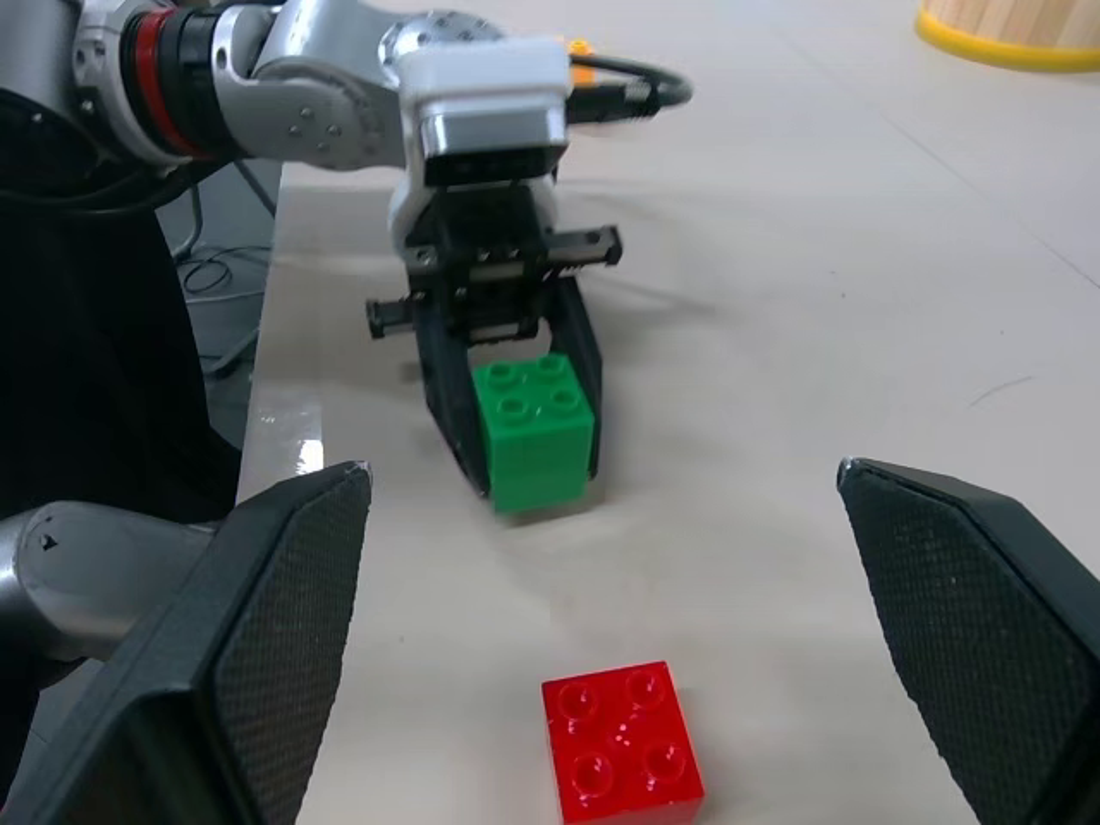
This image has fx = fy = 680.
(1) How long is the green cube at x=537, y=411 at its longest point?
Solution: 4.6 centimetres
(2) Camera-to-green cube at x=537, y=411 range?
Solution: 19.6 centimetres
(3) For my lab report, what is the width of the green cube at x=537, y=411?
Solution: 3.1 centimetres
